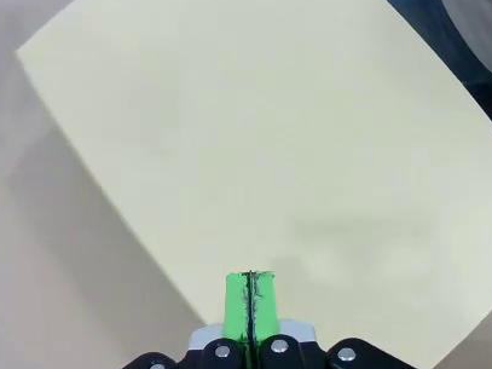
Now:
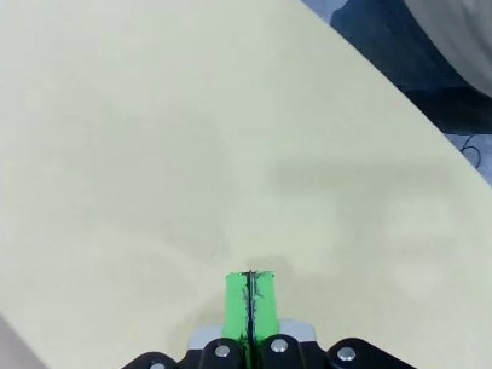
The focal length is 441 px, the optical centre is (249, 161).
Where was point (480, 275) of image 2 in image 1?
out of view
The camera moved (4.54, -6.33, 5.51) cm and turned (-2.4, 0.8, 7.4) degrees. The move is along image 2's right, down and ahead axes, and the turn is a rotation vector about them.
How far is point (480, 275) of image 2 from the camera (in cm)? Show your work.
Match in image 1: out of view, so can't triangulate
Estimated depth ≈ 16.8 cm
